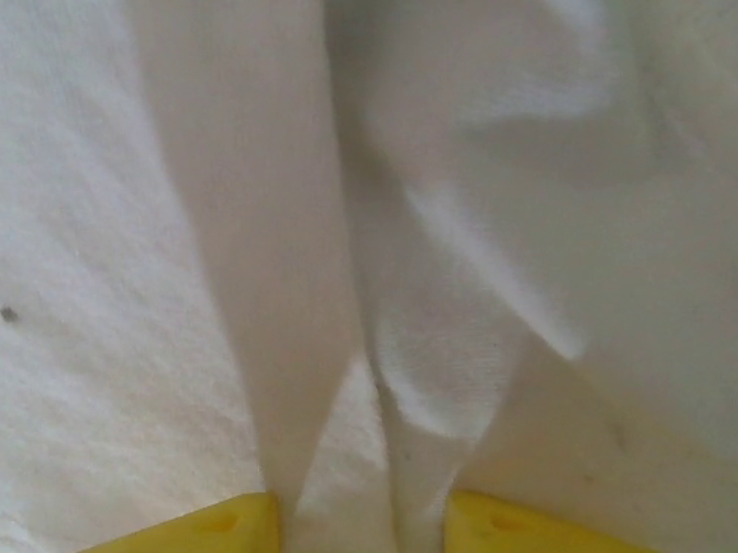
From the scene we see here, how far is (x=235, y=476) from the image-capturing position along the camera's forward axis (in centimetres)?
9.1

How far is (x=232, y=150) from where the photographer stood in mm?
70

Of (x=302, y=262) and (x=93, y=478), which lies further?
(x=93, y=478)

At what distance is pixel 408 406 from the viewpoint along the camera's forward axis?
0.268ft

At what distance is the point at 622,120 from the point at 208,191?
4.7 centimetres

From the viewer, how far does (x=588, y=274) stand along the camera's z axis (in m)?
0.07

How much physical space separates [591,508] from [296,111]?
68 millimetres

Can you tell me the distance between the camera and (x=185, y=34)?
6.5 centimetres

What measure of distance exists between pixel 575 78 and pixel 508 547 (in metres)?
0.06

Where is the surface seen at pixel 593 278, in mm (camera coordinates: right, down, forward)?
(27, 0, 70)

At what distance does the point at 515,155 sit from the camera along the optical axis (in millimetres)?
66

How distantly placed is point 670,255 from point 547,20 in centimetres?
2.9

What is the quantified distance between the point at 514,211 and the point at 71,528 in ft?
0.31

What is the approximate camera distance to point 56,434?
0.304 ft

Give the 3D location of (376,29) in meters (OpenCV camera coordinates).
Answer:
(0.001, -0.026, 0.063)

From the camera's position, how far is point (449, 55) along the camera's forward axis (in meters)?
0.06

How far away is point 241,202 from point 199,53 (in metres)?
0.02

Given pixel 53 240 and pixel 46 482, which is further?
pixel 46 482

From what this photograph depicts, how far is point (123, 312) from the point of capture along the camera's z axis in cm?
8.1

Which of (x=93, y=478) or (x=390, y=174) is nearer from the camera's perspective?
(x=390, y=174)

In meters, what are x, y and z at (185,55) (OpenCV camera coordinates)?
(-0.020, -0.024, 0.065)
